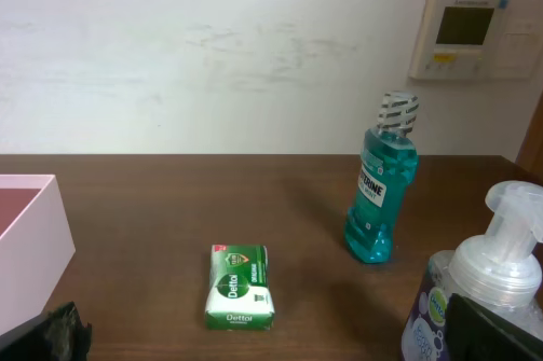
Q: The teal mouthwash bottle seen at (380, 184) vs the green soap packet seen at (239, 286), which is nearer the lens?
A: green soap packet
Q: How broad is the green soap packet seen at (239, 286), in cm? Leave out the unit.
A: 5.0
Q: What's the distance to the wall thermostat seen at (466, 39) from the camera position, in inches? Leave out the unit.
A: 22.1
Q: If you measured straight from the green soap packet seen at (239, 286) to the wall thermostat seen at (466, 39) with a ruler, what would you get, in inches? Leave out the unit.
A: 21.8
